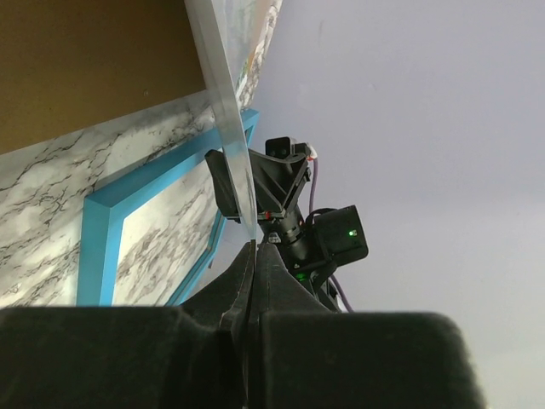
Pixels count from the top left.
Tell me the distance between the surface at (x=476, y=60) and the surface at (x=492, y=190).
around 23.6 centimeters

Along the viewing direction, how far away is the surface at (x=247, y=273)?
around 10.3 centimeters

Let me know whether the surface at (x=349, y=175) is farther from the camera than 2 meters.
no

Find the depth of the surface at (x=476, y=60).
around 54.3 centimeters

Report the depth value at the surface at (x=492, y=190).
around 62.1 centimeters

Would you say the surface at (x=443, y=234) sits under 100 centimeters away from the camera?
yes

